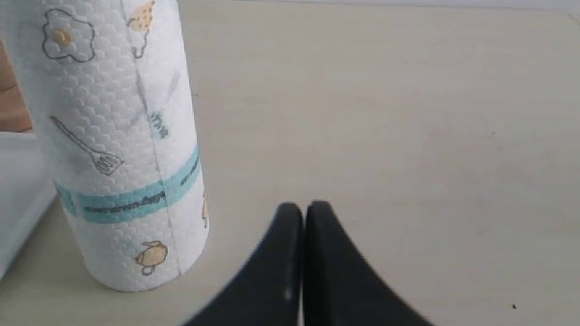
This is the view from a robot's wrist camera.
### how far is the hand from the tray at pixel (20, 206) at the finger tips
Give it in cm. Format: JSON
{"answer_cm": 31.0}

